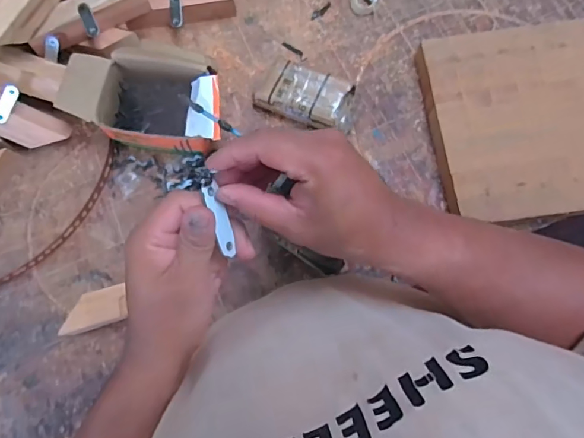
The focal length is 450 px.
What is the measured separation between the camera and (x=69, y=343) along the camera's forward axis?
0.567 m

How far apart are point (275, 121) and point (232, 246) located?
1.127 feet

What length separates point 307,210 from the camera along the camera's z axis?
0.276 m

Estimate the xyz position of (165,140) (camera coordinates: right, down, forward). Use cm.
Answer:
(-16.5, -10.2, 57.5)

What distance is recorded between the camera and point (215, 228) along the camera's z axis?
0.988 feet

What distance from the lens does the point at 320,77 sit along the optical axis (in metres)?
0.580

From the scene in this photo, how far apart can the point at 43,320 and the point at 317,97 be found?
444 mm

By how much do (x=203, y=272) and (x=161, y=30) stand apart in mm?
480

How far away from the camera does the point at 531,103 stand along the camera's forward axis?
1.882ft

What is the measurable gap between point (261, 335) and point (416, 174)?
34.8cm

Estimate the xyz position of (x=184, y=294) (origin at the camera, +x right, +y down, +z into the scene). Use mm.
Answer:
(-68, 47, 291)

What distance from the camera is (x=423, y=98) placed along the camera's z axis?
612mm

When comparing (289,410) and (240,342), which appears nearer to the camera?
(289,410)

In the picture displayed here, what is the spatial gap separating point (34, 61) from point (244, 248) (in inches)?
18.39

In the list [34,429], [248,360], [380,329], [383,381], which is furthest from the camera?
[34,429]

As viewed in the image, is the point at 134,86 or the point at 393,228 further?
the point at 134,86

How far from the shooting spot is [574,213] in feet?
1.807

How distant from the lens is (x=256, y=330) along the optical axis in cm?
35.5

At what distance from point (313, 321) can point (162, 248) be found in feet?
0.390

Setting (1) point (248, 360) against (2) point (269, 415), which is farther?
(1) point (248, 360)

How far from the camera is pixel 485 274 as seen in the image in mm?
316

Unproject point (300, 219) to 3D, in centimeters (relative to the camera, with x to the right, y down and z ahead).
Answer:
(0.5, -0.1, 28.2)

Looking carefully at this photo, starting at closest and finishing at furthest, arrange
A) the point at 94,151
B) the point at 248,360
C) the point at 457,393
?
the point at 457,393
the point at 248,360
the point at 94,151
